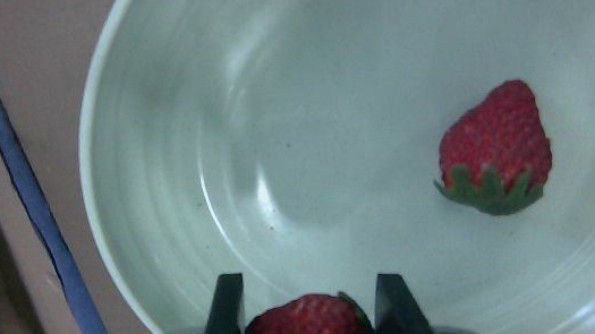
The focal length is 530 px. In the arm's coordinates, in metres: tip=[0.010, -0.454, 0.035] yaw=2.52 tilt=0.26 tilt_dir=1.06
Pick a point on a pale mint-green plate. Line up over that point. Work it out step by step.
Pale mint-green plate: pixel (291, 53)
Going straight down, the gripper lands at: (312, 304)
Error right in the picture ≈ -0.006 m
Error up in the picture ≈ 0.070 m
Picture right, in the arm's axes = (cos(yaw), sin(yaw)) = (cos(2.52), sin(2.52)) = (-0.813, 0.582)
Picture up, in the arm's axes = (-sin(yaw), cos(yaw)) = (-0.582, -0.813)
Move = error right * picture right + error up * picture up = -0.006 * (-0.813, 0.582) + 0.070 * (-0.582, -0.813) = (-0.036, -0.060) m
Goal = tip + move = (0.010, -0.454) + (-0.036, -0.060) = (-0.026, -0.514) m
Length of the move = sqrt((-0.036)^2 + (-0.060)^2) = 0.070 m
Lined up before the move (within 0.02 m)? 0.070 >= 0.02, so no
